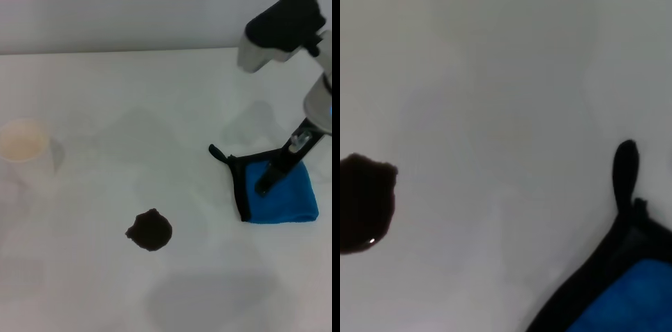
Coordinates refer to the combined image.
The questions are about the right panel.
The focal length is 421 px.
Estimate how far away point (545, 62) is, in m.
0.26
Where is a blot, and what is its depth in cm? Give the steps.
Position in the image: (350, 203)
Edges: (353, 153), (353, 252)
Apparent size = 252 − 153 = 99 px
True size ≈ 5.8 cm
Distance = focal length × true size ÷ apparent size = 421 × 5.8 ÷ 99 = 24.7 cm
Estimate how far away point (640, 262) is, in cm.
23.4
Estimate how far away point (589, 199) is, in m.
0.24
